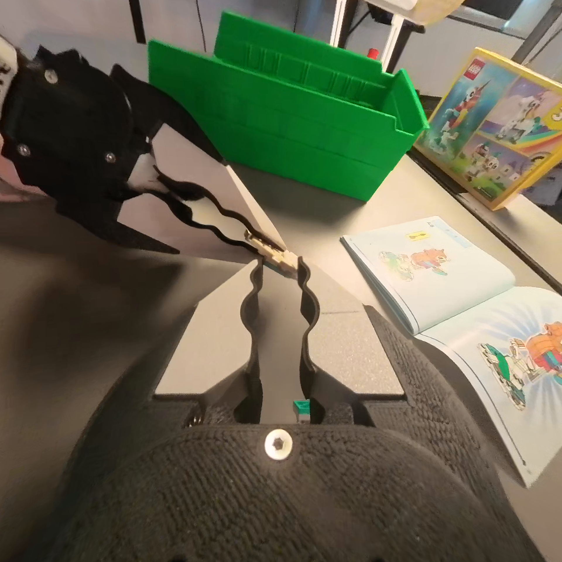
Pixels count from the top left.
- Is the distance from the camera to the small cream brick assembly located at (278, 261) greater than the distance to the open instruction booklet located at (456, 289)? Format: JSON
- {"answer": false}
- distance from camera to the grey table located at (319, 207), in m? Format: JSON
- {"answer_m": 0.297}
- I need the depth offset of the yellow toy box located at (492, 127) relative to the green plastic bin located at (289, 121), please. (Unit: m) Format: JSON
- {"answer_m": 0.095}
